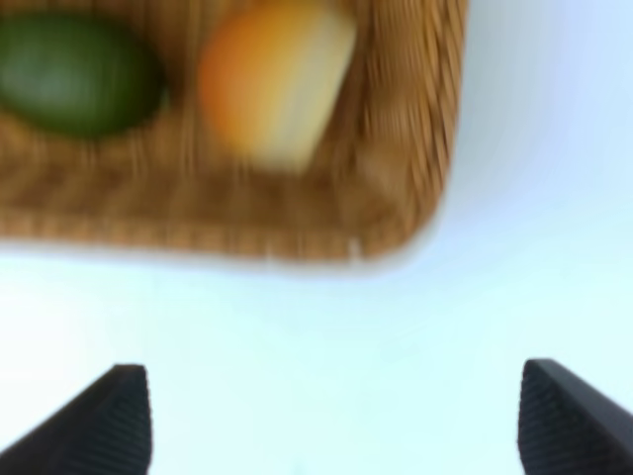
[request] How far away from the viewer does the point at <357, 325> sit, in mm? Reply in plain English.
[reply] Looks like 324 mm.
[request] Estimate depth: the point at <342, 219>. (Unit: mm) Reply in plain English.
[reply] Around 258 mm.
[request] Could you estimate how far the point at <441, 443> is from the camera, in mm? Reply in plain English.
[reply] Its depth is about 333 mm.
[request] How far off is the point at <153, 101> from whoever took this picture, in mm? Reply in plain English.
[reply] Somewhere near 274 mm.
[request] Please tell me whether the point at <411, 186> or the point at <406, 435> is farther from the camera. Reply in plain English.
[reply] The point at <406, 435>, it's more distant.
